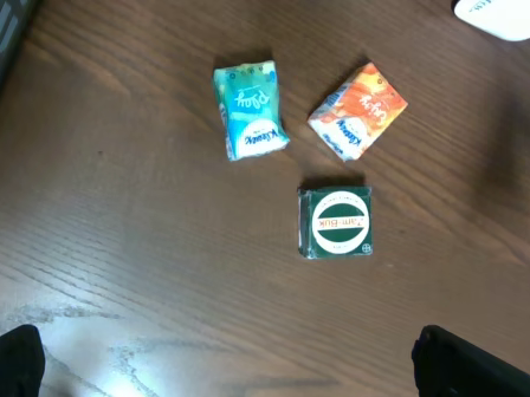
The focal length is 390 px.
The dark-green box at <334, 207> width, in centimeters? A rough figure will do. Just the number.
6

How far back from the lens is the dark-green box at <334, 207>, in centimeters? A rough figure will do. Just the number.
34

